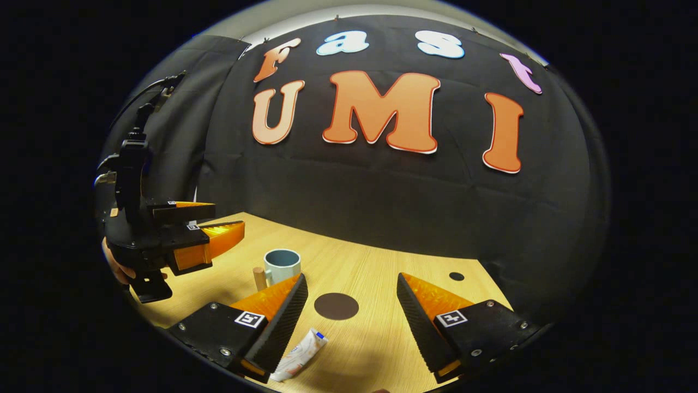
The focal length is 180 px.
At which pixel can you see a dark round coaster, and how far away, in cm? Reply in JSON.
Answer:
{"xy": [336, 306], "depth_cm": 29.3}

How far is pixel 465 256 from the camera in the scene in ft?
1.595

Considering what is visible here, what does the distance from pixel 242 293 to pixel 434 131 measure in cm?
66.3

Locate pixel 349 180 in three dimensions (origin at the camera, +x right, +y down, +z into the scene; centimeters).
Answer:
(-0.6, -7.7, 55.6)

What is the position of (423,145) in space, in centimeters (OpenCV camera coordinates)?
(20.4, -18.2, 44.2)

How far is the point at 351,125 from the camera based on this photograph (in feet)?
1.637

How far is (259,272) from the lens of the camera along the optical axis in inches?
9.57

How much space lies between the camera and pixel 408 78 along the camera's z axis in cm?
38.4

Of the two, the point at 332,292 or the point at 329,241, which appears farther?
the point at 329,241

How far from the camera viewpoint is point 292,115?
55.9 cm

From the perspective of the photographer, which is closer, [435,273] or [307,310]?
[307,310]

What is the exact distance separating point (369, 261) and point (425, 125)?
0.474 m

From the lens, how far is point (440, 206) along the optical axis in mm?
477

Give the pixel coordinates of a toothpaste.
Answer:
(300, 354)

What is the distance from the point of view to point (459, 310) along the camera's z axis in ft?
0.215

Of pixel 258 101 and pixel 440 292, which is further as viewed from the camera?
pixel 258 101

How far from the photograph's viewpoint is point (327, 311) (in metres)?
0.273

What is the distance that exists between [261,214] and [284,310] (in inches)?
30.16

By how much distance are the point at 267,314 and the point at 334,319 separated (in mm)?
248
